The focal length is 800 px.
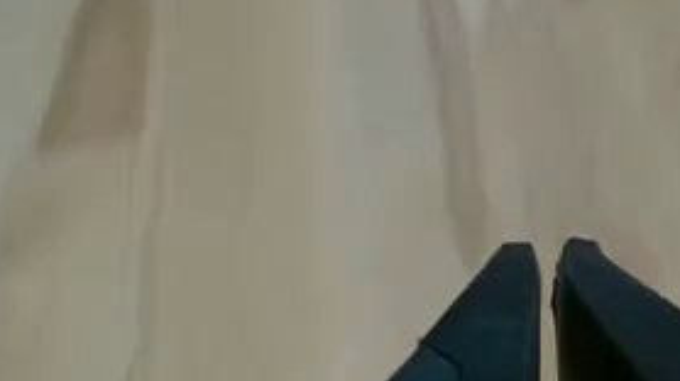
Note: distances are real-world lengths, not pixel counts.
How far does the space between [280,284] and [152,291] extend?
33mm

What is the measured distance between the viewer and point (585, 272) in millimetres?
89

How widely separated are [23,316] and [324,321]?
7.8 centimetres

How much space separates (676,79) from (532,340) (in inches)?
5.98

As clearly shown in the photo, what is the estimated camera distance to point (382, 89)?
0.728 ft

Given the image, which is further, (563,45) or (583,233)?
(563,45)

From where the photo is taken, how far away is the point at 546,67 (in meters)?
0.21

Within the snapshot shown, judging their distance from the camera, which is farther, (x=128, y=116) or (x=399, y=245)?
(x=128, y=116)

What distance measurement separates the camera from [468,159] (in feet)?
0.67

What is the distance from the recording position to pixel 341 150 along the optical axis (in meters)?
0.22

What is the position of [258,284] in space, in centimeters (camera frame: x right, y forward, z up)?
(-1.9, 20.4, -2.3)

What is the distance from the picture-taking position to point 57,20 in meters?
0.27

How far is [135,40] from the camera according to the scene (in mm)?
253

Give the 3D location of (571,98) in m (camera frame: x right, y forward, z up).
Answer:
(0.062, 0.205, 0.024)

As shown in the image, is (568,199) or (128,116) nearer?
(568,199)

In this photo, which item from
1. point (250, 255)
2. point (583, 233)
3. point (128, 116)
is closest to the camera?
point (583, 233)

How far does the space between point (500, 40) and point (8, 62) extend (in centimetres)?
15.1

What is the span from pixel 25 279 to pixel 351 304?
0.09 metres

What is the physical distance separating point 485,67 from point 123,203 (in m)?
0.10

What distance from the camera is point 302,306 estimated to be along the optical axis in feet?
0.65

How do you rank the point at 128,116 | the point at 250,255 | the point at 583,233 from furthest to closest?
the point at 128,116, the point at 250,255, the point at 583,233

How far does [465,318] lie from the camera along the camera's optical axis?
0.08 m

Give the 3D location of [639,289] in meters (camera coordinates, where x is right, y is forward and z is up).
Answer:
(0.033, 0.083, -0.011)
